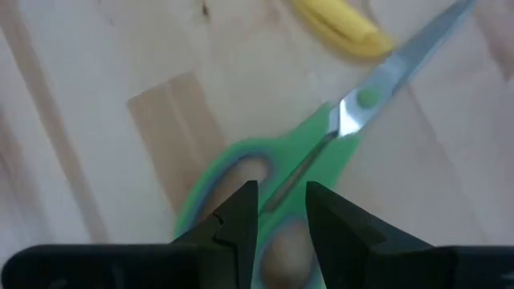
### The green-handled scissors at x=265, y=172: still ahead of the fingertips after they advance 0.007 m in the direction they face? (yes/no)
yes

